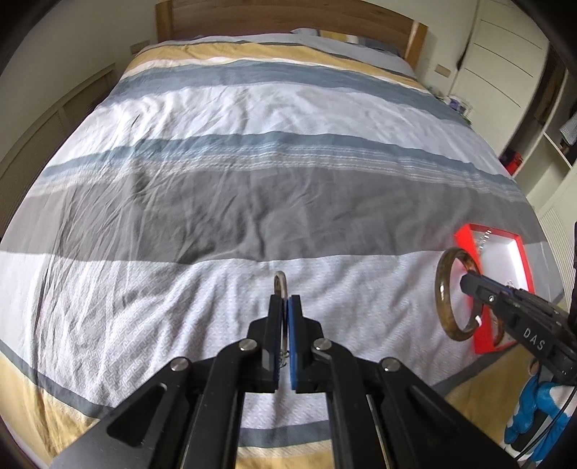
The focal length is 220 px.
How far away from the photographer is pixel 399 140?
0.432 metres

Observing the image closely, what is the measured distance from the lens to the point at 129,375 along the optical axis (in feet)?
0.510

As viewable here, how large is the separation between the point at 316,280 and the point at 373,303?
0.071m

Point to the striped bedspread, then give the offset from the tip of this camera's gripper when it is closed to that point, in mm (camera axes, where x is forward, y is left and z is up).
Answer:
[252, 188], offset (172, 47, 112)

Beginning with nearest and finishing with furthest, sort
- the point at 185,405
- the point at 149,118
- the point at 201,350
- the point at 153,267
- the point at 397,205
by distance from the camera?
the point at 185,405
the point at 201,350
the point at 153,267
the point at 397,205
the point at 149,118

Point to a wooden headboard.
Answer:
[288, 18]

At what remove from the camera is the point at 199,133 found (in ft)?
1.223

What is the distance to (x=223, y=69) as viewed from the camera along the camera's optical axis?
2.119ft

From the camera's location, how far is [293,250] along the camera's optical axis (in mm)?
257

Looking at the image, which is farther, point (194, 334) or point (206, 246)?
point (206, 246)

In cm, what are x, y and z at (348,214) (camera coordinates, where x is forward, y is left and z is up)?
(29.1, -8.4, 3.8)

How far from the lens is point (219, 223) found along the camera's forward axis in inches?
10.54

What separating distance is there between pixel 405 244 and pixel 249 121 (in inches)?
14.70

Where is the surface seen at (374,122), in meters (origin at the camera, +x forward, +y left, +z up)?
(0.463, -0.221, 0.302)

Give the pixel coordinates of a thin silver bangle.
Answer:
(280, 284)

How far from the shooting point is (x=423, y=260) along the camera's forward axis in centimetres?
26.5

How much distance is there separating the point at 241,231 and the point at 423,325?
25.5 centimetres

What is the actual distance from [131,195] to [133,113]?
0.391 m

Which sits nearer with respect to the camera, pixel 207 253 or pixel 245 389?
pixel 245 389

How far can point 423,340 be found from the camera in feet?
0.685
